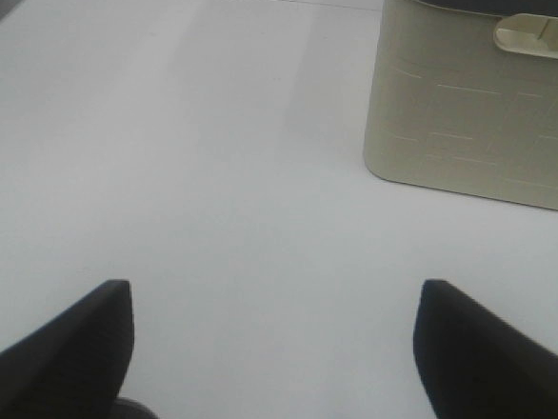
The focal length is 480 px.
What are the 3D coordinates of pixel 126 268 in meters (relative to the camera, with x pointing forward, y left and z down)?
(0.407, 0.130, 0.050)

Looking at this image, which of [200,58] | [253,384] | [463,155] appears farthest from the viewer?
[200,58]

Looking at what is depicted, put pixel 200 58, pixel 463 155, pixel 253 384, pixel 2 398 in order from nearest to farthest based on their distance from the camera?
1. pixel 2 398
2. pixel 253 384
3. pixel 463 155
4. pixel 200 58

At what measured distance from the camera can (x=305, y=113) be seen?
1.767ft

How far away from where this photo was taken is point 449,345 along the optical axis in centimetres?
10.3

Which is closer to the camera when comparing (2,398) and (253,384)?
(2,398)

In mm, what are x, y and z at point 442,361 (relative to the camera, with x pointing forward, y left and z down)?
(107, -36, 33)

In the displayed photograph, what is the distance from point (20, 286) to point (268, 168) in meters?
0.243

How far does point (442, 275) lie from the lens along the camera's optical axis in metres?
0.418

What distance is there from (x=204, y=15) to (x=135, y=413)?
51.8 centimetres

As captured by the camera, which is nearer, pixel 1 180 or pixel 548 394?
pixel 548 394

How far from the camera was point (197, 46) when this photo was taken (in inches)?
23.92

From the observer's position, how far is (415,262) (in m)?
0.425

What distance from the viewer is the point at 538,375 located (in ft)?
0.257

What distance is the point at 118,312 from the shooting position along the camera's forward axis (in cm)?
10.8

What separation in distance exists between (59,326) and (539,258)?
17.28 inches

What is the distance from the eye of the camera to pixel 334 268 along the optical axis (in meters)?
0.417

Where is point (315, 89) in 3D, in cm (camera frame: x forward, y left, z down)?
(56.5, -4.4, -14.3)

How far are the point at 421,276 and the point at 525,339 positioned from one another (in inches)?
13.32

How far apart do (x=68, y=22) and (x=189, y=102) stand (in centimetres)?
23.4

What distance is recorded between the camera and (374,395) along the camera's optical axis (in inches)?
13.96

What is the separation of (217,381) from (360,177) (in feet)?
0.786
